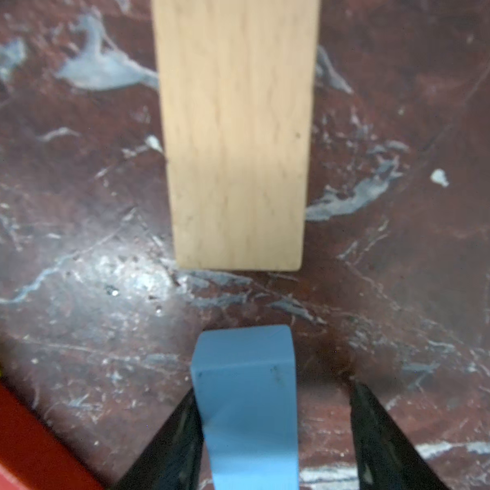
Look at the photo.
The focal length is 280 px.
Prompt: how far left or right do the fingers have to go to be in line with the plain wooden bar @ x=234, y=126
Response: left 0.4 inches

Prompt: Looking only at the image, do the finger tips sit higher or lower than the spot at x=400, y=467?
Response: higher

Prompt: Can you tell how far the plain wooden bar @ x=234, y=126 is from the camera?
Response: about 2.2 inches

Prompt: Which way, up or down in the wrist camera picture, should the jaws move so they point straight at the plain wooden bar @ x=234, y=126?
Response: up

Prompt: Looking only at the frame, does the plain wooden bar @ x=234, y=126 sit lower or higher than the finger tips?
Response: higher

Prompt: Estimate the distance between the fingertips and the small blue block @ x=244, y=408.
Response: about 0.8 inches

